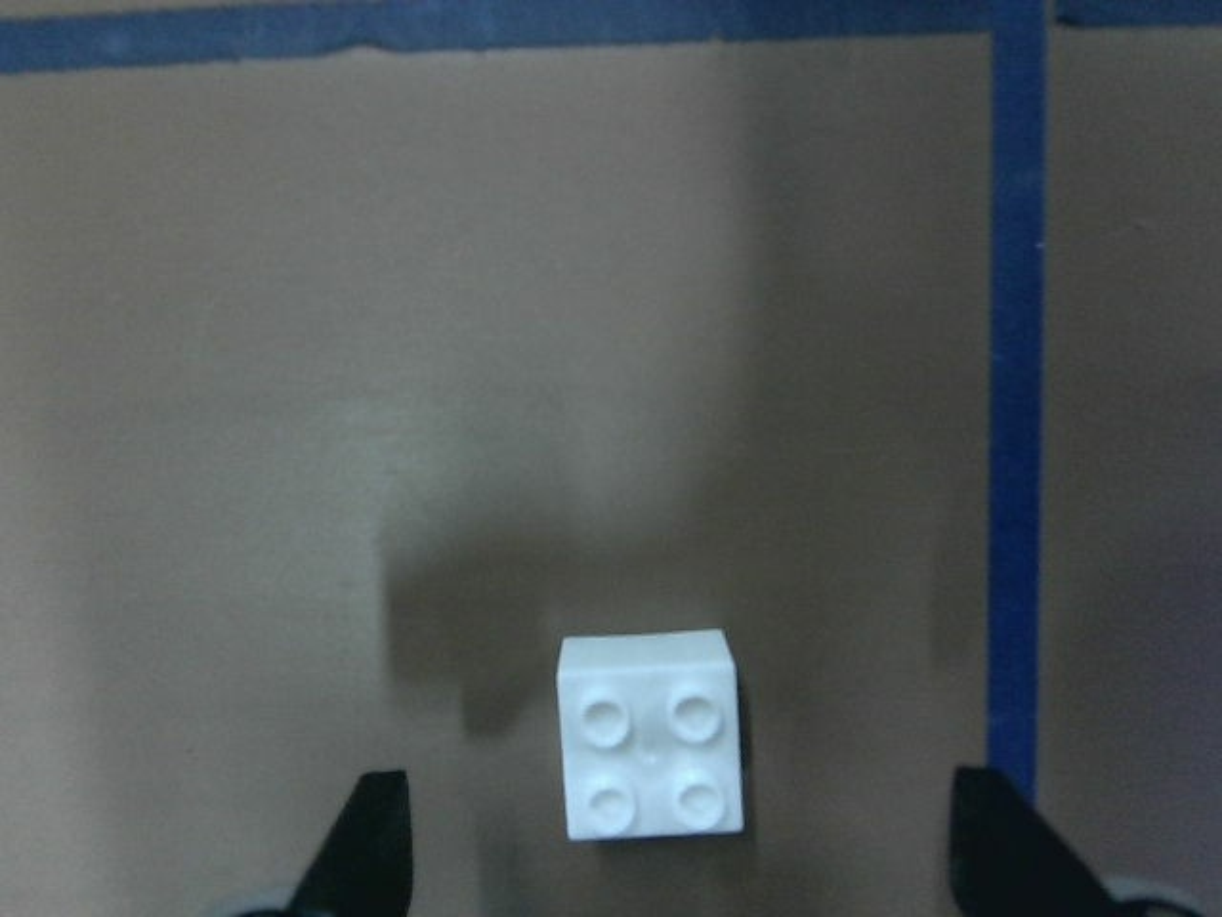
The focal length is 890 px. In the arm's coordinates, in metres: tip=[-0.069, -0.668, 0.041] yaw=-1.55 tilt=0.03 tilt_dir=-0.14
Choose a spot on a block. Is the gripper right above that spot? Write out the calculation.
Block: at (646, 702)
Where the gripper would land: (684, 776)
Offset right in the image ≈ -0.007 m
Offset up in the image ≈ 0.013 m
Image right, in the arm's axes = (cos(yaw), sin(yaw)) = (cos(-1.55), sin(-1.55)) = (0.021, -1.000)
Image up, in the arm's axes = (-sin(yaw), cos(yaw)) = (1.000, 0.021)
Move = offset right × image right + offset up × image up = -0.007 × (0.021, -1.000) + 0.013 × (1.000, 0.021) = (0.013, 0.007) m
New position = tip + move = (-0.069, -0.668) + (0.013, 0.007) = (-0.056, -0.661) m
Distance to move = √(0.013² + 0.007²) = 0.015 m
Lined up (within 0.02 m)? 0.015 < 0.02, so yes
